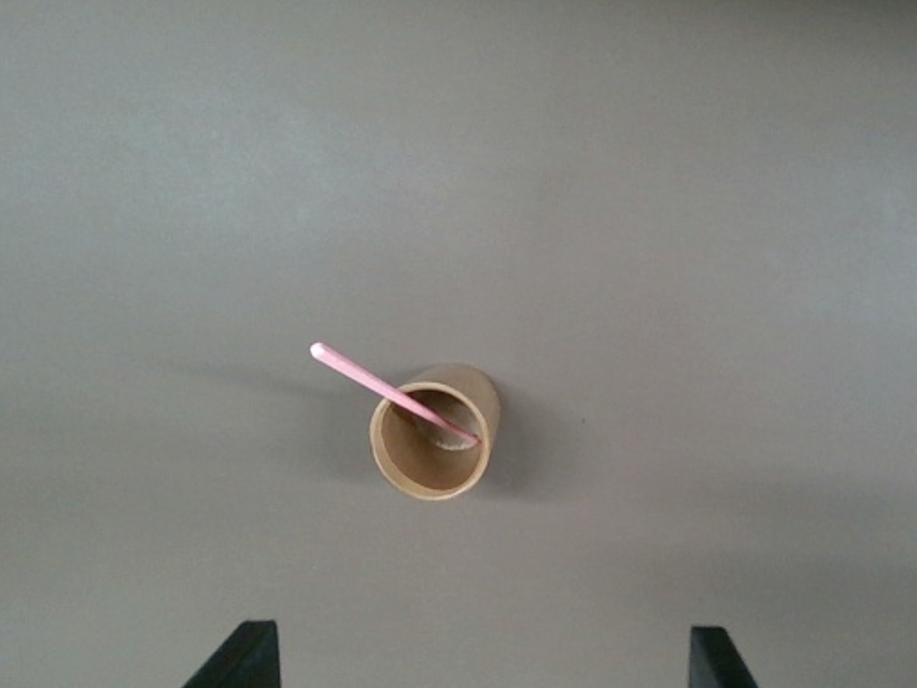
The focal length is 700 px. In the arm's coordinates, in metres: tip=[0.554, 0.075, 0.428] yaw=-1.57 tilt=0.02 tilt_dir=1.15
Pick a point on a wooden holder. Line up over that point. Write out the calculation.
Wooden holder: at (430, 464)
Where the gripper would land: (529, 403)
Gap right in the image ≈ -0.076 m
Gap up in the image ≈ -0.040 m
Image right, in the arm's axes = (cos(yaw), sin(yaw)) = (cos(-1.57), sin(-1.57)) = (0.001, -1.000)
Image up, in the arm's axes = (-sin(yaw), cos(yaw)) = (1.000, 0.001)
Move = gap right × image right + gap up × image up = -0.076 × (0.001, -1.000) + (-0.040) × (1.000, 0.001) = (-0.040, 0.076) m
Target = tip + move = (0.554, 0.075) + (-0.040, 0.076) = (0.514, 0.151) m
Distance to move = √((-0.040)² + 0.076²) = 0.086 m
Lined up before moving (within 0.02 m)? 0.086 ≥ 0.02, so no
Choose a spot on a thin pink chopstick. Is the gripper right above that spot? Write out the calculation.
Thin pink chopstick: at (322, 353)
Where the gripper would land: (529, 403)
Gap right in the image ≈ -0.106 m
Gap up in the image ≈ 0.056 m
Image right, in the arm's axes = (cos(yaw), sin(yaw)) = (cos(-1.57), sin(-1.57)) = (0.001, -1.000)
Image up, in the arm's axes = (-sin(yaw), cos(yaw)) = (1.000, 0.001)
Move = gap right × image right + gap up × image up = -0.106 × (0.001, -1.000) + 0.056 × (1.000, 0.001) = (0.056, 0.106) m
Target = tip + move = (0.554, 0.075) + (0.056, 0.106) = (0.610, 0.181) m
Distance to move = √(0.056² + 0.106²) = 0.120 m
Lined up (within 0.02 m)? 0.120 ≥ 0.02, so no
